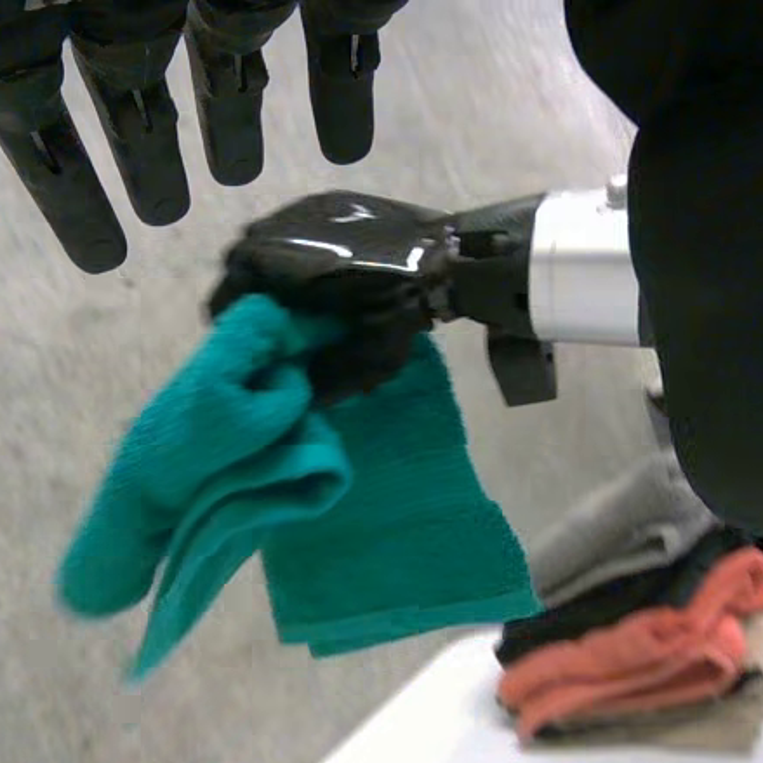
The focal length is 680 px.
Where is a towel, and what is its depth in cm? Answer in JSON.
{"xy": [635, 525], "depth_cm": 54.7}
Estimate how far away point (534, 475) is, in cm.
126.1
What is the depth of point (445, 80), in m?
1.468
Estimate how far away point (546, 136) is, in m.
1.751
